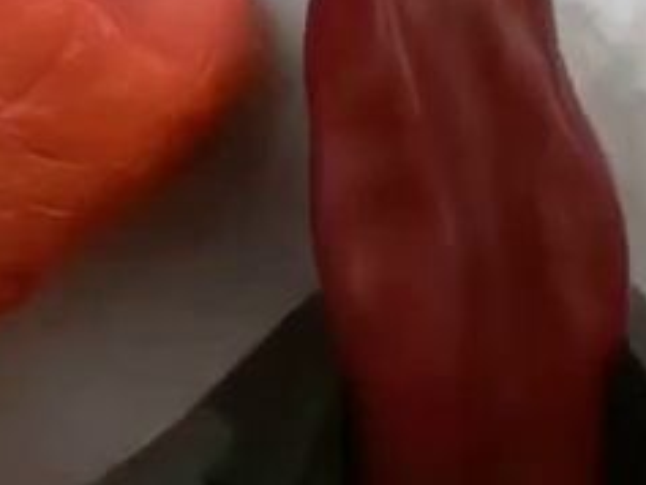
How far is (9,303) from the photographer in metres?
0.108

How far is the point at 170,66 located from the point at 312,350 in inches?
1.32

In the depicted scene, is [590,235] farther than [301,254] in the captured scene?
No

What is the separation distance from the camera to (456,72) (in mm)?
83

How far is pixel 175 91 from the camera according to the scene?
0.310ft

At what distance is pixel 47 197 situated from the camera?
9.9 cm

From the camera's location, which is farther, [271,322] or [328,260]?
[271,322]

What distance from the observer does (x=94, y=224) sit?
10.4 centimetres

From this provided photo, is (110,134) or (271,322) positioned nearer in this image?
(110,134)

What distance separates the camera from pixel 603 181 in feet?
0.284

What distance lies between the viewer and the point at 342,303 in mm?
85

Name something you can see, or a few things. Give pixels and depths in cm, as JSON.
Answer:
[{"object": "dark red long chili", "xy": [451, 170], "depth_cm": 8.3}]

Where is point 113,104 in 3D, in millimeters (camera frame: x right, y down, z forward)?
(-22, -15, 94)

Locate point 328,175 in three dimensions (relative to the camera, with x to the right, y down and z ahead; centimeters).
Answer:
(0.1, -0.7, 8.5)

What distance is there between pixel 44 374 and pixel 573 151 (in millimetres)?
90

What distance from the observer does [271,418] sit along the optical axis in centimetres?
7.2

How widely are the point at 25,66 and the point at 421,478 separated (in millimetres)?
58
